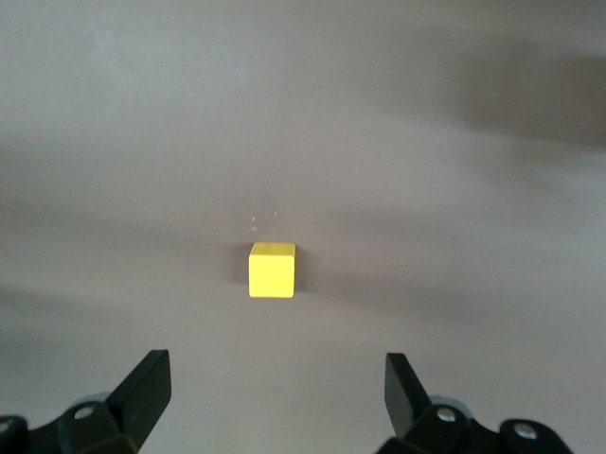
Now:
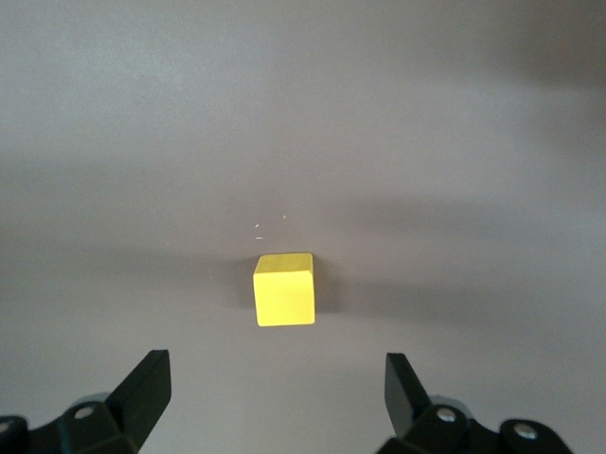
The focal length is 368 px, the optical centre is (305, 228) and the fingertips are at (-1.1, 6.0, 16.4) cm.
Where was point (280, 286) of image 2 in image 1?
[269, 266]
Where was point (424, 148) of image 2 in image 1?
[390, 169]
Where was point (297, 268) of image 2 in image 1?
[283, 253]
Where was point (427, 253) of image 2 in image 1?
[388, 251]
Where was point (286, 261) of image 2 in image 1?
[275, 248]
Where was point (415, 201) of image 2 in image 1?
[381, 210]
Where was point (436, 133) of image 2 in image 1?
[398, 158]
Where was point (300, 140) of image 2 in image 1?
[293, 153]
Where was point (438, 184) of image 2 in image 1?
[400, 198]
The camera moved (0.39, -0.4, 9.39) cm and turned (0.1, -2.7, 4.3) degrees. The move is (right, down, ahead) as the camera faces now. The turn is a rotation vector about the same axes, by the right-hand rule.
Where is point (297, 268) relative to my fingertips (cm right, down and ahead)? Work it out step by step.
Match in image 1: (283, 253)
Lens distortion: small
With the camera's turn undone = (283, 253) rotated by (-0.1, 2.7, -4.3) degrees = (302, 255)
Shift in y = 255 - 268 = -13 px
Pixels from centre = 255 - 228 = 27 px
Depth = (focal length * move down - pixels from centre * move ahead) / shift = (368 * (-0.4) - 27 * 9.39) / (-13) = (-147.2 - 253.53) / (-13) = -400.73 / (-13) = 30.8 cm
Right of the camera = (x - centre x) * depth / focal length = (297 - 305) * 30.8 / 368 = -0.7 cm
Down from the camera = (y - centre y) * depth / focal length = (268 - 228) * 30.8 / 368 = 3.3 cm
From the fingertips = (right, down, depth) - fingertips = (-0.7, 3.3, 30.8) - (-1.1, 6.0, 16.4) = (0.4, -2.7, 14.4) cm
Between the fingers? no
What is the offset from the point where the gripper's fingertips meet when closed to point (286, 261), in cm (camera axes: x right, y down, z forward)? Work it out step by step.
Match in image 1: (275, 248)
Lens distortion: small
With the camera's turn undone = (275, 248) rotated by (-0.1, 2.7, -4.3) degrees = (294, 250)
Shift in y = 250 - 261 = -11 px
Pixels from centre = 250 - 228 = 22 px
Depth = (focal length * move down - pixels from centre * move ahead) / shift = (368 * (-0.4) - 22 * 9.39) / (-11) = (-147.2 - 206.58) / (-11) = -353.78 / (-11) = 32.2 cm
Right of the camera = (x - centre x) * depth / focal length = (286 - 305) * 32.2 / 368 = -1.7 cm
Down from the camera = (y - centre y) * depth / focal length = (261 - 228) * 32.2 / 368 = 2.9 cm
From the fingertips = (right, down, depth) - fingertips = (-1.7, 2.9, 32.2) - (-1.1, 6.0, 16.4) = (-0.6, -3.1, 15.8) cm
Between the fingers? no
